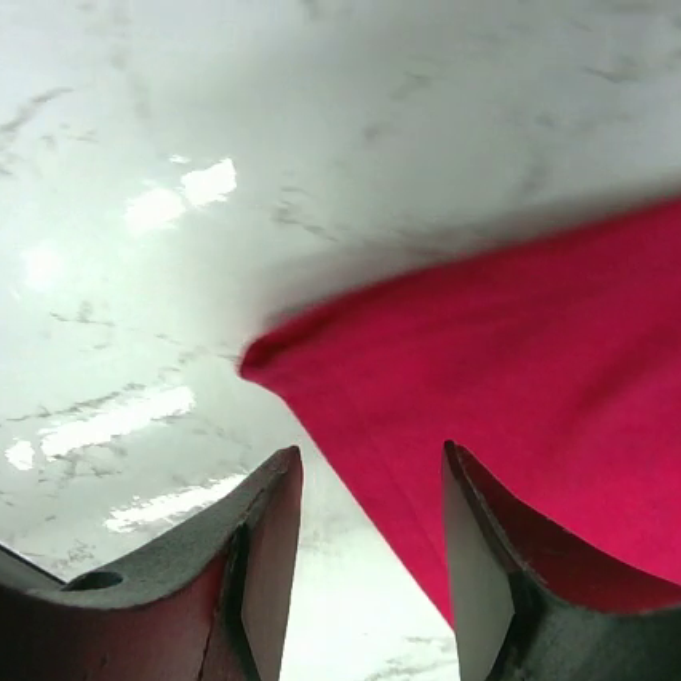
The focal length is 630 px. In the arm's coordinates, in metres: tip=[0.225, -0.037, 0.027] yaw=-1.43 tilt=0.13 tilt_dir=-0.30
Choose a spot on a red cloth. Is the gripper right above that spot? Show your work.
Red cloth: at (657, 371)
Going straight down, the gripper lands at: (362, 404)
Offset right in the picture ≈ 0.075 m
Offset up in the picture ≈ 0.011 m
Picture right, in the arm's axes = (cos(yaw), sin(yaw)) = (cos(-1.43), sin(-1.43)) = (0.140, -0.990)
Picture up, in the arm's axes = (-sin(yaw), cos(yaw)) = (0.990, 0.140)
Move = offset right × picture right + offset up × picture up = 0.075 × (0.140, -0.990) + 0.011 × (0.990, 0.140) = (0.021, -0.073) m
Target = tip + move = (0.225, -0.037) + (0.021, -0.073) = (0.246, -0.110) m
Length of the move = √(0.021² + (-0.073)²) = 0.076 m
Lined up (within 0.02 m)? 0.076 ≥ 0.02, so no
